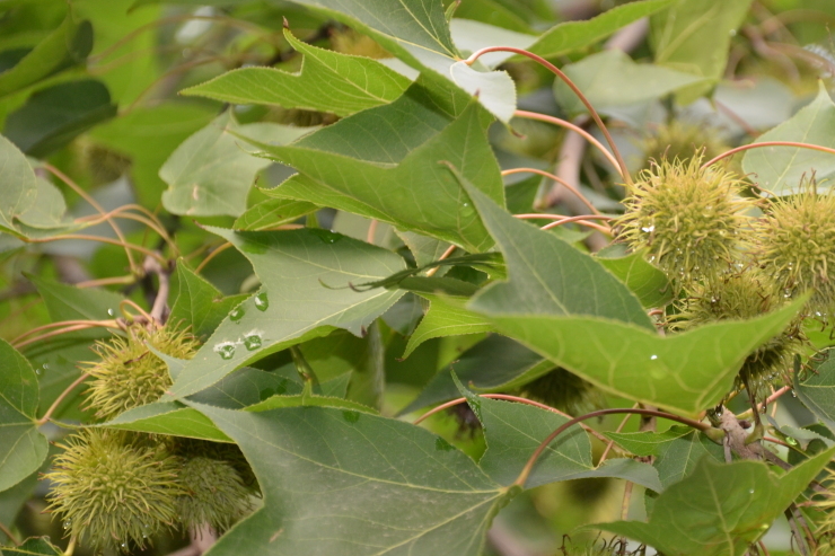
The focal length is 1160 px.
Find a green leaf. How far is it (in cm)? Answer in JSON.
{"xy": [344, 505], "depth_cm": 22.9}
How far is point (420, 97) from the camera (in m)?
0.25
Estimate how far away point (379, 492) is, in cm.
23.4
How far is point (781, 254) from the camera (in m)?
0.24
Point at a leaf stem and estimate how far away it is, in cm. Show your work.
Position in the image: (598, 414)
Edges: (512, 483), (706, 425)
Size in the image = √((706 - 512)² + (483 - 425)²) = 202 px
Actual size ≈ 4.1 cm
Depth = focal length × actual size / size in the image = 1160 × 4.1 / 202 = 23.5 cm
